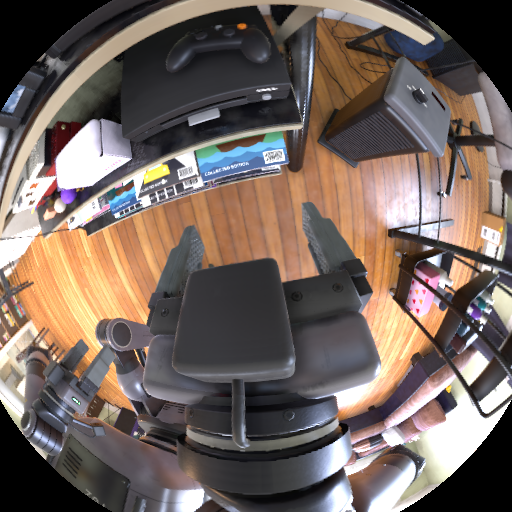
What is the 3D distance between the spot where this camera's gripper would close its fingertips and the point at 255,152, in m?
0.211

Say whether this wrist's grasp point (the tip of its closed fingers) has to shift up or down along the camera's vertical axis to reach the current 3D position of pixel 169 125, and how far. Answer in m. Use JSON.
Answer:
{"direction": "up", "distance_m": 0.183}

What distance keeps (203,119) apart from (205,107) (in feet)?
0.066

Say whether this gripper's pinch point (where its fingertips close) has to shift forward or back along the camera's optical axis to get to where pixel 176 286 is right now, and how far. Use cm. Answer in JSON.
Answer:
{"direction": "back", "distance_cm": 5.5}

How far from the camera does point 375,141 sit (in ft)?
0.993

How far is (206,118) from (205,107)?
19 millimetres

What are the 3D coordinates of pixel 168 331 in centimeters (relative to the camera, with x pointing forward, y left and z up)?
(6.6, 3.8, -3.3)

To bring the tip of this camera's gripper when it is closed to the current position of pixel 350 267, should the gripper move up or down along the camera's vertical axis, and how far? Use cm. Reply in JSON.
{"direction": "down", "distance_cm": 3.3}

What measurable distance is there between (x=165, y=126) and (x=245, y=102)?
0.132 meters

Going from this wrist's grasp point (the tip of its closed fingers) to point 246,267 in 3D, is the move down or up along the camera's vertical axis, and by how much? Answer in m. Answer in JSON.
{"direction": "down", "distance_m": 0.031}

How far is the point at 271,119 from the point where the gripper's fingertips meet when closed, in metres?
0.206

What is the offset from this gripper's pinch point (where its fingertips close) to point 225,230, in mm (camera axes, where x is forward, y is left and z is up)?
(490, 108, 68)

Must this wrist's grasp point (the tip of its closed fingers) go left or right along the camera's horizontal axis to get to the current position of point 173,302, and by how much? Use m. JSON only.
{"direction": "left", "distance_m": 0.034}

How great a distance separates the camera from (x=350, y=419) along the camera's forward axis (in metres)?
1.426

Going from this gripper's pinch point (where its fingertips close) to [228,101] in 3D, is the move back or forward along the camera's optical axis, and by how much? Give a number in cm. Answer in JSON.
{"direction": "forward", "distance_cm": 3.1}

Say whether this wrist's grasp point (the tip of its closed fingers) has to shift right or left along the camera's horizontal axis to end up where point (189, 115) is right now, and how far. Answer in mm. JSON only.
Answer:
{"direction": "left", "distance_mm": 95}

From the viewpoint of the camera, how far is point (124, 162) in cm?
24.0

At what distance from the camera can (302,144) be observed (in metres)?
0.419

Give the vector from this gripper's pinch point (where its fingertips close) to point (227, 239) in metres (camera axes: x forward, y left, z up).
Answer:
(0.503, 0.102, 0.035)

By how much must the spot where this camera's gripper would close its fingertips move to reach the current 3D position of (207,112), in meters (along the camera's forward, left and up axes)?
(0.042, 0.067, 0.189)
